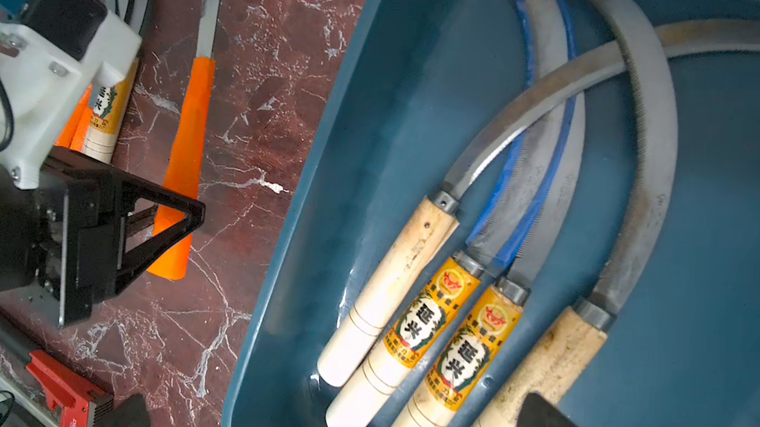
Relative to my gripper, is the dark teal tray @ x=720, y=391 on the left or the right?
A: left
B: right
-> B: right
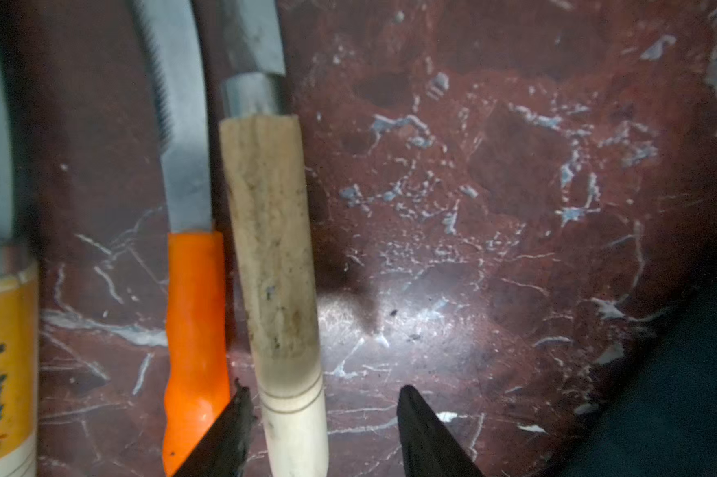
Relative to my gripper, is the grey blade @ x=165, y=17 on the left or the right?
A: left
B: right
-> A: left
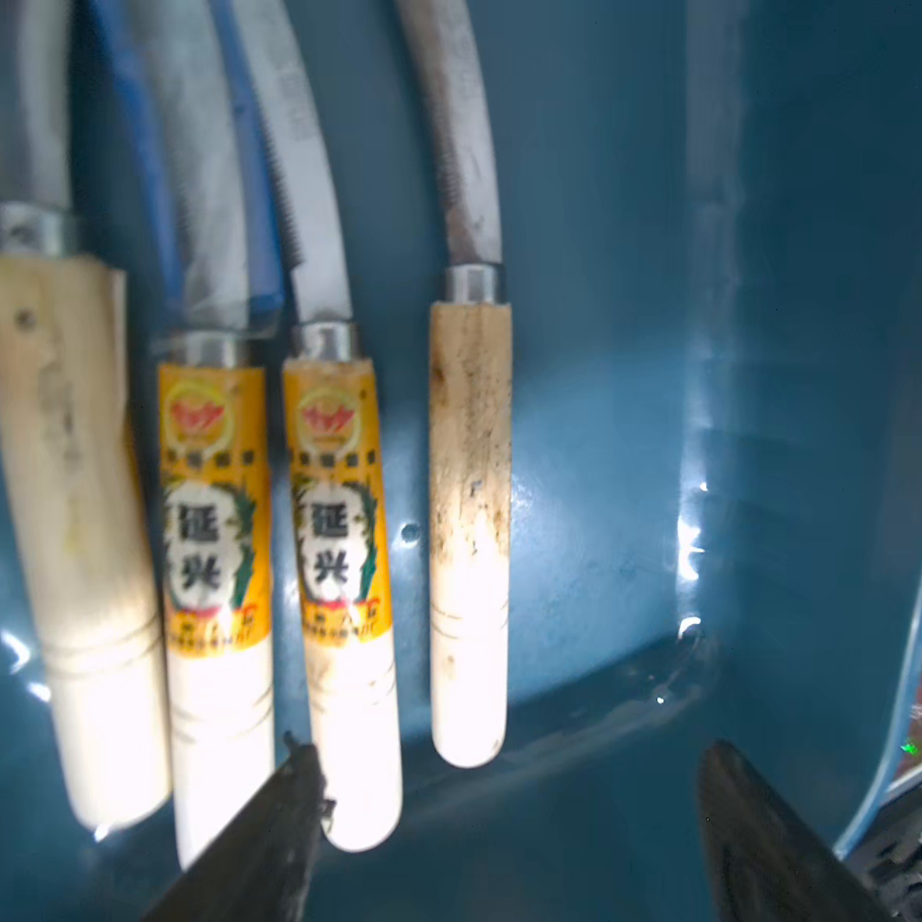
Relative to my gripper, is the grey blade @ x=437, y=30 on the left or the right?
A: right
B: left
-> B: left
